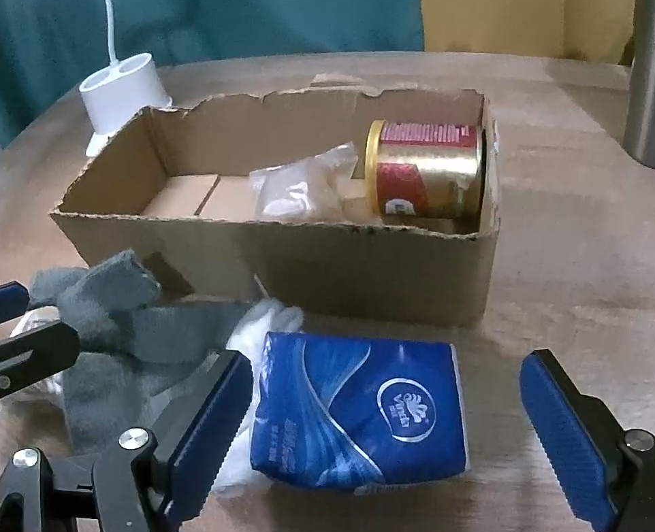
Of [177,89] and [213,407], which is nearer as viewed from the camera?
[213,407]

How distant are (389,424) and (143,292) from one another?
13.1cm

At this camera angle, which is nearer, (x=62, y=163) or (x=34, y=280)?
(x=34, y=280)

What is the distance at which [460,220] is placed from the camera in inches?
8.90

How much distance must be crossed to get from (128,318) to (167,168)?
17.8 cm

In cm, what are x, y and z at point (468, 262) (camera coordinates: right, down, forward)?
(5.6, -0.1, 16.1)

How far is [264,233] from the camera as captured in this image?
0.577 feet

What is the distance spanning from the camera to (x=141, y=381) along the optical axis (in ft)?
0.602

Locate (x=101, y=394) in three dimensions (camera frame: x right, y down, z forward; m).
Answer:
(-0.106, 0.060, 0.169)

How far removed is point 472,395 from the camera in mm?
178

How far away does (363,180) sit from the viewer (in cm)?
27.5

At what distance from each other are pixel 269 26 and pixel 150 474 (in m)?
0.525

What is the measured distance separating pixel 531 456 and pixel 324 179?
17.9 cm

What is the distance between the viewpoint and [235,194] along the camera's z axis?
0.303 m

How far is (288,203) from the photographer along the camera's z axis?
0.731ft

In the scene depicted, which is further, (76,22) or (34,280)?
(76,22)

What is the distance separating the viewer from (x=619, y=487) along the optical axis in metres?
0.056

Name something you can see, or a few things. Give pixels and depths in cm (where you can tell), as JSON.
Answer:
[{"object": "cardboard box", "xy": [323, 265], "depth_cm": 18.5}, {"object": "blue tissue pack", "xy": [361, 418], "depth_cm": 13.8}, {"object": "wooden table", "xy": [630, 272], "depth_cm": 19.6}, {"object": "clear plastic bag", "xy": [299, 187]}]
